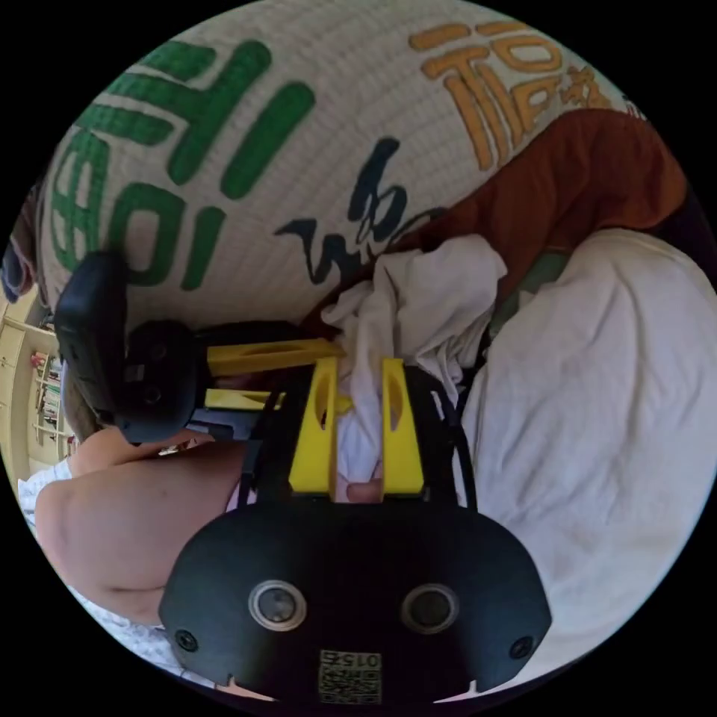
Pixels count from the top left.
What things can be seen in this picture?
There are two black and yellow grippers, white cloth, a quilted cover with large characters, reddish-brown fabric, a person's bare leg and shelves in the background.
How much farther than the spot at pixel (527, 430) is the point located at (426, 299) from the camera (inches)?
My estimate is 2.3 inches.
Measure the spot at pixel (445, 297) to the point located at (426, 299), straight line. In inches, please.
Around 0.6 inches.
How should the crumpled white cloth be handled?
Pinch a fold gently and lift slowly.
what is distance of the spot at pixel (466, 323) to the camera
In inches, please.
6.4 inches.
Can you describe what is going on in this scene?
Two black grippers with yellow jaws are working over a pile of fabric, and the nearer one has white cloth between its jaws. A pale quilted cover with large green, dark blue and orange characters lies behind them. A person's bare leg and some shelves can be seen on the left.
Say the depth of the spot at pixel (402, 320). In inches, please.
Maybe 6.6 inches.
